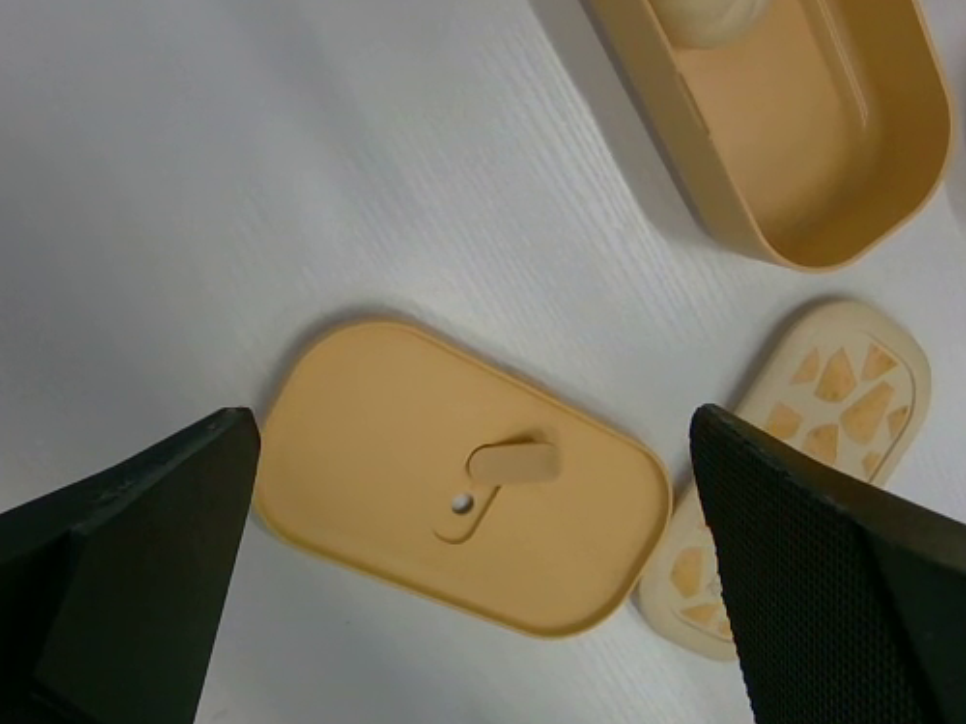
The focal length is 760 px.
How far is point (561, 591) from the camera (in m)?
0.345
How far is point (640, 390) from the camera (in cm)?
33.8
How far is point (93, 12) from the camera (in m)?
0.248
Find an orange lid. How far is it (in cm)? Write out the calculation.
Position in the image: (416, 464)
Opposite edges: (408, 588), (513, 377)
Size in pixels = √((513 - 408)² + (588 - 377)²) = 236 px
Physical size ≈ 10.1 cm
Depth = focal length · physical size / size in pixels = 760 · 10.1 / 236 = 32.5 cm
